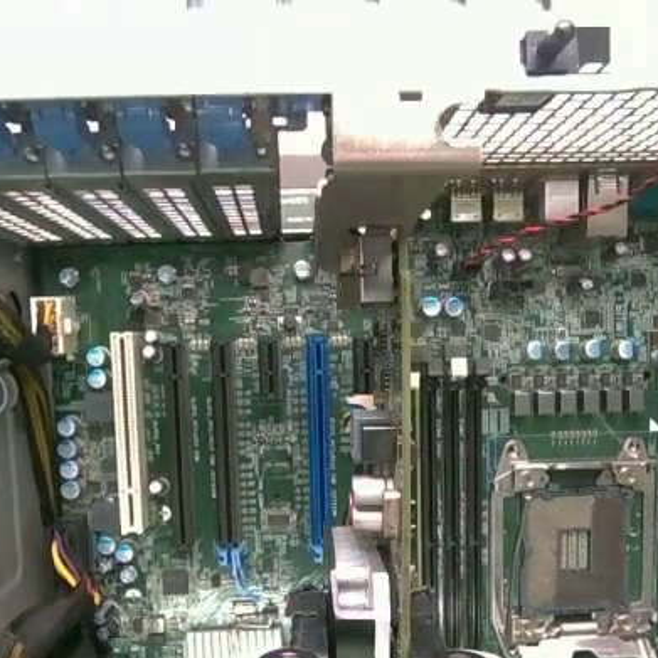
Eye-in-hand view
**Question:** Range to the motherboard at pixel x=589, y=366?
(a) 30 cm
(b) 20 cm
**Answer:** a

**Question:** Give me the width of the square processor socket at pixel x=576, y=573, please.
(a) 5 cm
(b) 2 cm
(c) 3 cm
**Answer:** a

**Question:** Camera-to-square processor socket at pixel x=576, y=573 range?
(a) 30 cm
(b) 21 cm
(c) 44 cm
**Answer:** a

